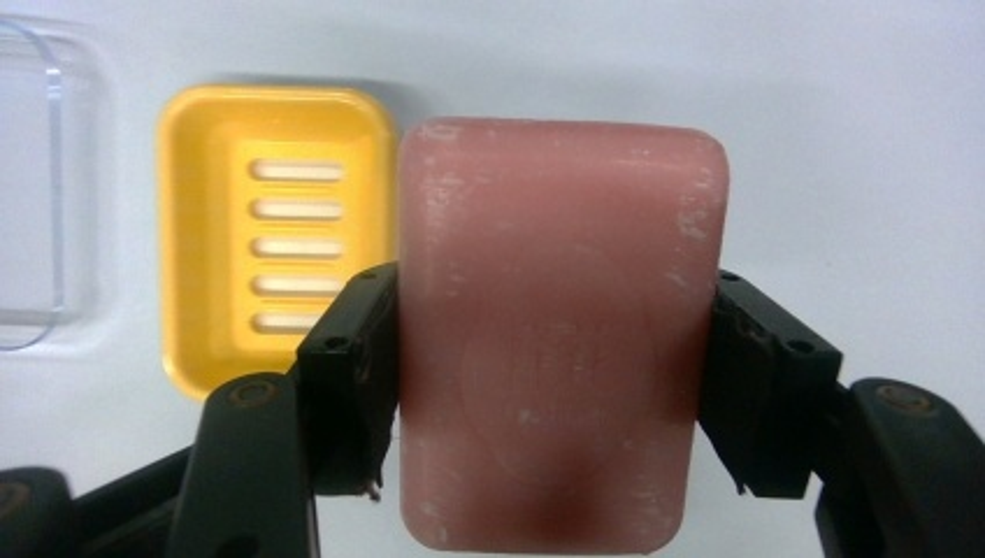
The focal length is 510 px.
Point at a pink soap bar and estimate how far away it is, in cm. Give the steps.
Location: (563, 215)
Edge pixels: (403, 335), (705, 335)
Size in the image = 705 - 403 = 302 px
Actual size: about 4.9 cm
Depth = focal length * actual size / size in the image = 510 * 4.9 / 302 = 8.3 cm
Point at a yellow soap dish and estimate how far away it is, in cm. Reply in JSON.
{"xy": [275, 168], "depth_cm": 22.5}
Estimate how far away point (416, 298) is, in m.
0.080
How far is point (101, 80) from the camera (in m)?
0.227
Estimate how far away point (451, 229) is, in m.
0.076
